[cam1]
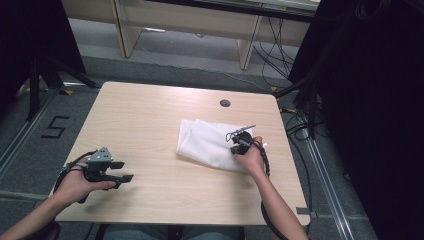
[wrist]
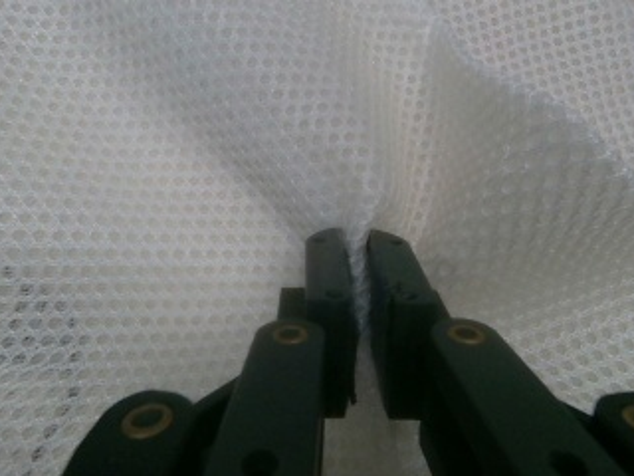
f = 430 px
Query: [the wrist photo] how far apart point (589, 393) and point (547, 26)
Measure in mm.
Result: 140
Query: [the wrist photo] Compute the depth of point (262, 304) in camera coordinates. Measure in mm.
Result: 120
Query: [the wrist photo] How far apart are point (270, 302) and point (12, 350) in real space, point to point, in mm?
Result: 61
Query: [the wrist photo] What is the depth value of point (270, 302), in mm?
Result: 121
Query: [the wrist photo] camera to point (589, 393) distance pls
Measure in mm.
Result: 113
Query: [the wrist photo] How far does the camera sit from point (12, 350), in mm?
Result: 97
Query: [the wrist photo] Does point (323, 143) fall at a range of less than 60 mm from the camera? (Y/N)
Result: N
